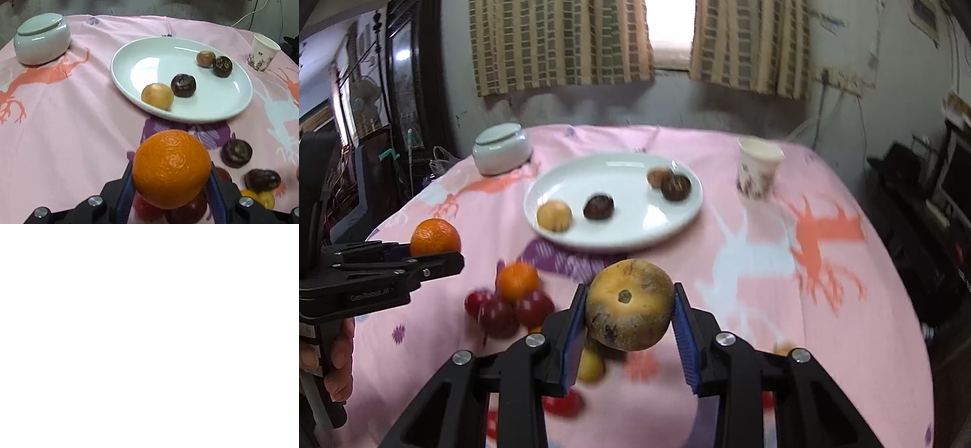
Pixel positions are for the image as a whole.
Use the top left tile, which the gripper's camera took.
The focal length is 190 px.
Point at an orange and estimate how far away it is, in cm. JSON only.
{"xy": [171, 168], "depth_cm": 9.1}
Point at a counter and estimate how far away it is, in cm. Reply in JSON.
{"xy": [47, 143], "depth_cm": 20.7}
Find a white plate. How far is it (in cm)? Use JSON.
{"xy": [216, 109], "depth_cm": 30.1}
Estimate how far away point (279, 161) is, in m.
0.254
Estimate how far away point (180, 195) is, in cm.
9.3
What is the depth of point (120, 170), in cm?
20.8
